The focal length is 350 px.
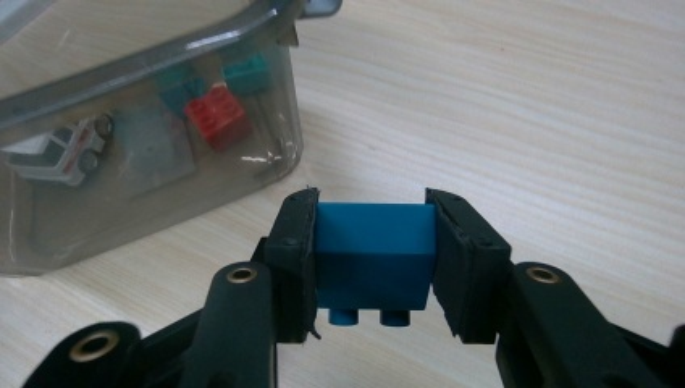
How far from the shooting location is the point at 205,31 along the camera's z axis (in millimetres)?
107

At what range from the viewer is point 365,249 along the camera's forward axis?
8.9 centimetres

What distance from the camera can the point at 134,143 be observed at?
0.812 ft

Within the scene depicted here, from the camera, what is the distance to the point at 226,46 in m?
0.106

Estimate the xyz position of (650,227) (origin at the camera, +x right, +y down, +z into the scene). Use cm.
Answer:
(17.9, 1.9, 20.2)

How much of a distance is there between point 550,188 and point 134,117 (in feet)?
0.947

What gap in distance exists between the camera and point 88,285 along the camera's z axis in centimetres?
21.2

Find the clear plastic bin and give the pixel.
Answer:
(154, 130)

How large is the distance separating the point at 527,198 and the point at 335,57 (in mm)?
171

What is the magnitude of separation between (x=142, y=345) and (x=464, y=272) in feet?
0.206

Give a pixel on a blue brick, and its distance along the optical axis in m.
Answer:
(370, 253), 0.089 m

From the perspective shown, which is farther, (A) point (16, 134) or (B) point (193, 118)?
(B) point (193, 118)

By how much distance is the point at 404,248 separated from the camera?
0.295 ft

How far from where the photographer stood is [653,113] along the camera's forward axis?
232 millimetres

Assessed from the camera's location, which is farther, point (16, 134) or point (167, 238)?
point (167, 238)

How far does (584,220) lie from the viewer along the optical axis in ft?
0.677

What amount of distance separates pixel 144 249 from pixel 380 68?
0.205 meters

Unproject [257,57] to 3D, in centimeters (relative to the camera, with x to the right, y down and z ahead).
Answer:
(-3.2, -5.1, 13.2)
